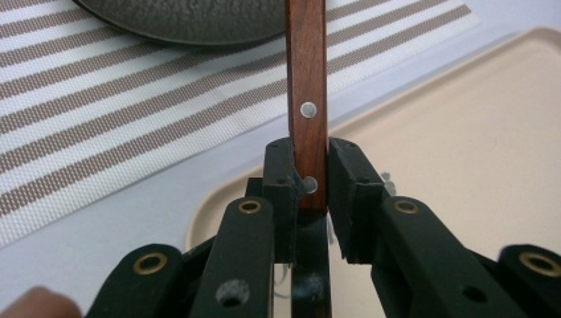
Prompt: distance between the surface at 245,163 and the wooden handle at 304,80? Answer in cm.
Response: 8.6 centimeters.

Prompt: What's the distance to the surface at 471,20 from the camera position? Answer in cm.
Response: 27.4 centimeters.

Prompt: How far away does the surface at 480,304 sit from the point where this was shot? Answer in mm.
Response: 46 millimeters.

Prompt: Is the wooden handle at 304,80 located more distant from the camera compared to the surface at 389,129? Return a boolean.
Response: False

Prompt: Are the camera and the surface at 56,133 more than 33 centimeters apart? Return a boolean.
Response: False

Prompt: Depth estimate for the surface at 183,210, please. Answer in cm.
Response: 15.8 centimeters.

